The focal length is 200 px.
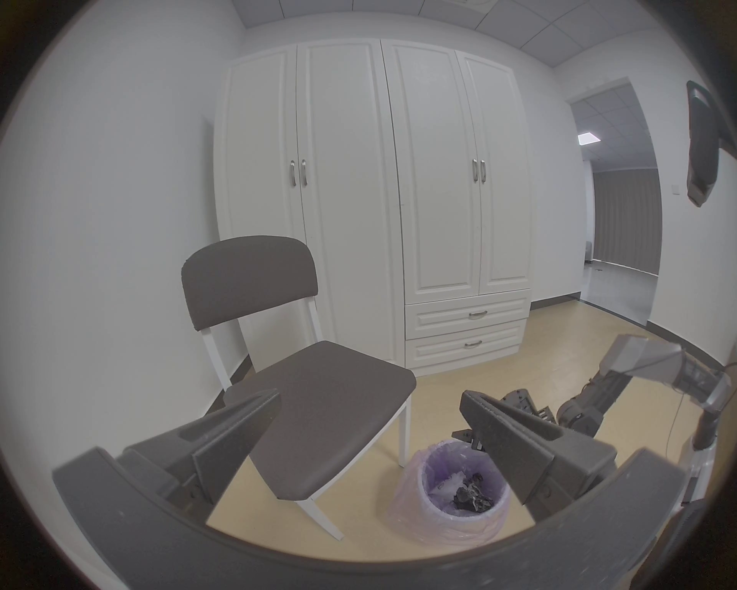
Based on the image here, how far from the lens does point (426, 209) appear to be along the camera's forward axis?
794 millimetres

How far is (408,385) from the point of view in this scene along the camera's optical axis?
42.6 cm

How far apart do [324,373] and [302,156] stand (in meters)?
0.799

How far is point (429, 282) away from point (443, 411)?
60.1cm

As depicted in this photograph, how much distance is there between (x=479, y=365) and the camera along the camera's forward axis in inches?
42.16

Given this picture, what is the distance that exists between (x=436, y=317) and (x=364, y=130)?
2.953 ft

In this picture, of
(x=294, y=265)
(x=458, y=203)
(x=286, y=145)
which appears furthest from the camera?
(x=458, y=203)

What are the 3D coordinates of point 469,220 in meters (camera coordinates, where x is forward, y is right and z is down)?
(0.823, 0.469, -0.346)

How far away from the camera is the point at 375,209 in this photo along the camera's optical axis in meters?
0.775

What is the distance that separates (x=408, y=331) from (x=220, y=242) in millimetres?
836

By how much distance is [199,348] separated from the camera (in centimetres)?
75.8

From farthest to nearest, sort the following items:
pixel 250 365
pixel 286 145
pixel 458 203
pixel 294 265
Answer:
pixel 250 365
pixel 458 203
pixel 286 145
pixel 294 265

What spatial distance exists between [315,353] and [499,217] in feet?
3.323

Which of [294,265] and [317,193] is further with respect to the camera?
[317,193]

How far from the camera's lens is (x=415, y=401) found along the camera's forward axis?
0.892m

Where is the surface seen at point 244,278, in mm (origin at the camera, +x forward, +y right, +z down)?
(465, -319, -46)

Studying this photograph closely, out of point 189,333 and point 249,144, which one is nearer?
point 249,144

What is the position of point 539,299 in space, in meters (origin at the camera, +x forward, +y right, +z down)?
(1.632, 1.744, 0.036)

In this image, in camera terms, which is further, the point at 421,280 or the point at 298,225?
the point at 421,280

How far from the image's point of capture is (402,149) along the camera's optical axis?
709 mm

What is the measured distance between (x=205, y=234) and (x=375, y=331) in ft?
3.395

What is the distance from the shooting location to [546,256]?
4.920ft

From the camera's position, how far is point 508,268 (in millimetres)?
910
